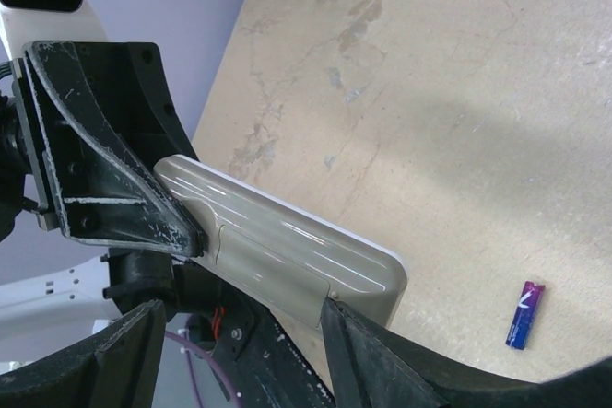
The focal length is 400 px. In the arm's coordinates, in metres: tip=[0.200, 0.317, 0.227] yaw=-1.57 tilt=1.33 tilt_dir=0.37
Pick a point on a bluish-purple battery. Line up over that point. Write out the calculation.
Bluish-purple battery: pixel (532, 289)
Where the gripper would land: (291, 301)
Offset right in the picture ≈ 0.019 m
Offset up in the picture ≈ 0.018 m
Picture right, in the arm's axes = (cos(yaw), sin(yaw)) = (cos(-1.57), sin(-1.57)) = (0.001, -1.000)
Picture up, in the arm's axes = (-sin(yaw), cos(yaw)) = (1.000, 0.001)
Move = offset right × picture right + offset up × picture up = 0.019 × (0.001, -1.000) + 0.018 × (1.000, 0.001) = (0.018, -0.019) m
New position = tip + move = (0.200, 0.317) + (0.018, -0.019) = (0.218, 0.298) m
Length of the move = √(0.018² + (-0.019)²) = 0.026 m
Lined up to begin with (within 0.02 m)? 0.026 ≥ 0.02, so no
